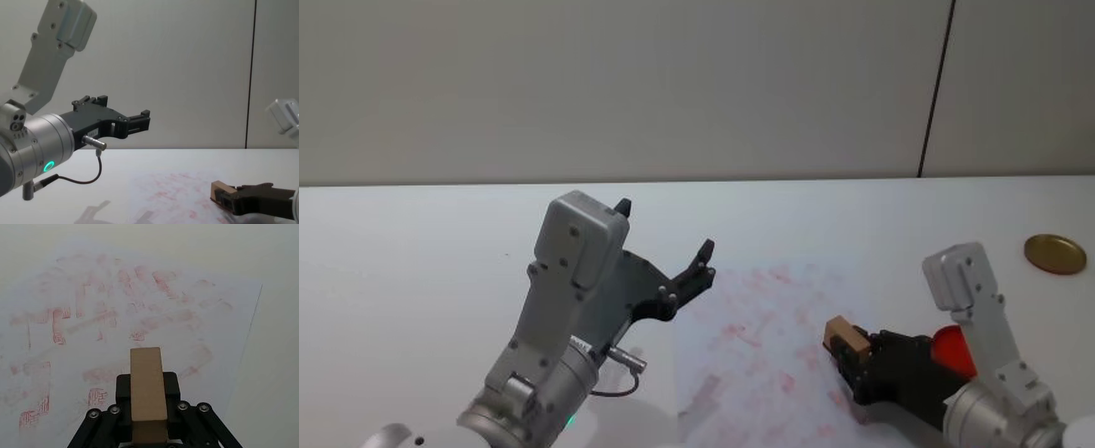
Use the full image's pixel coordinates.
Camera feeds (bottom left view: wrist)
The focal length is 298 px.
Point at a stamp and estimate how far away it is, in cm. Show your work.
Location: (147, 383)
Endpoints: (130, 396), (164, 394)
Apparent size = √((164 − 130)² + (396 − 394)²) = 34 px
Physical size ≈ 1.8 cm
Depth = focal length × physical size ÷ apparent size = 298 × 1.8 ÷ 34 = 15.8 cm
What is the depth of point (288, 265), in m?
0.299
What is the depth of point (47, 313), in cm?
25.0
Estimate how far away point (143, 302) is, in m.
0.260
